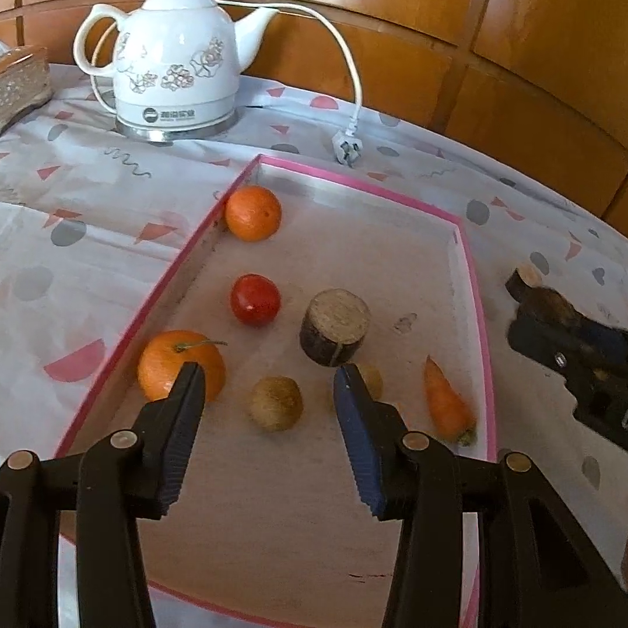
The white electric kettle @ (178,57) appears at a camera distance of 299 millimeters.
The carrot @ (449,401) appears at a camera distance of 167 millimeters.
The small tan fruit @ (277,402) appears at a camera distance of 150 millimeters.
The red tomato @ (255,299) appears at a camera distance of 192 millimeters.
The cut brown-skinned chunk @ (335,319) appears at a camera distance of 184 millimeters.
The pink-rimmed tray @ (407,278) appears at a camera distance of 253 millimeters.
